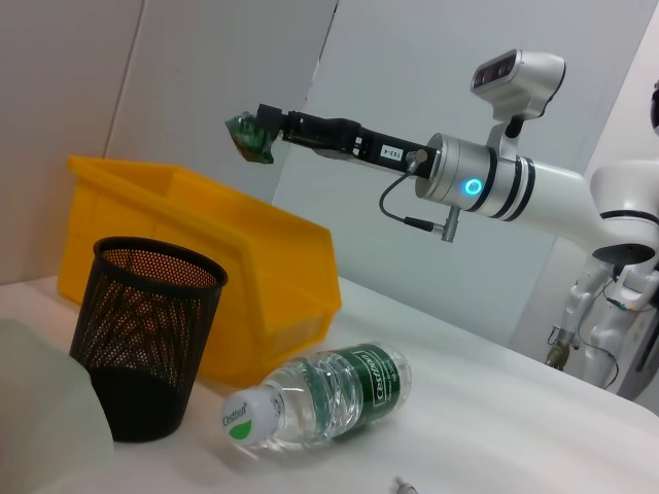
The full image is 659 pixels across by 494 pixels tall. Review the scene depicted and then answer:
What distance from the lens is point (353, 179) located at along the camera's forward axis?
0.936 metres

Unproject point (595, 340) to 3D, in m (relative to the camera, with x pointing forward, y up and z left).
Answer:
(1.882, -0.270, -0.812)

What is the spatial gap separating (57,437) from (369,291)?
634 millimetres

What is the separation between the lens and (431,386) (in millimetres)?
627

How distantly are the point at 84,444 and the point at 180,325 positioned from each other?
3.92 inches

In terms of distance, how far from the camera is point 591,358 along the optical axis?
1891 millimetres

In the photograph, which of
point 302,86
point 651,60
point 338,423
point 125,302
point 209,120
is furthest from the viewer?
point 651,60

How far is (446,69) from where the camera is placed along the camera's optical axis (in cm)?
87.1

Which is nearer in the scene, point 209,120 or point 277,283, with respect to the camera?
point 277,283

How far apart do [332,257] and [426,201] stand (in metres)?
0.367

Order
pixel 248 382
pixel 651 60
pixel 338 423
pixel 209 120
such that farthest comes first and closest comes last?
pixel 651 60 → pixel 209 120 → pixel 248 382 → pixel 338 423

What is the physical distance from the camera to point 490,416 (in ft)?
1.984

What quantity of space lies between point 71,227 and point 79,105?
103 mm

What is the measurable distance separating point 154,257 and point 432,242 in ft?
1.812

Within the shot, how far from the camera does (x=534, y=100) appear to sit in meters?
0.543

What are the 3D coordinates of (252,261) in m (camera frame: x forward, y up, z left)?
(0.450, -0.009, 0.050)

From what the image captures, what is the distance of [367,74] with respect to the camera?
907mm

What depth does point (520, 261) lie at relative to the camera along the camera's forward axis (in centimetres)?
86.7

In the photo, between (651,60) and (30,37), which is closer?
(30,37)

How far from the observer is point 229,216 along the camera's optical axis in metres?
0.605

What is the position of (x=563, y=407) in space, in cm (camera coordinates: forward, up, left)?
(69.7, -17.4, -26.5)

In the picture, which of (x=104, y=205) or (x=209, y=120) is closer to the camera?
(x=104, y=205)

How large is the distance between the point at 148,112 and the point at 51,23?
0.151 m
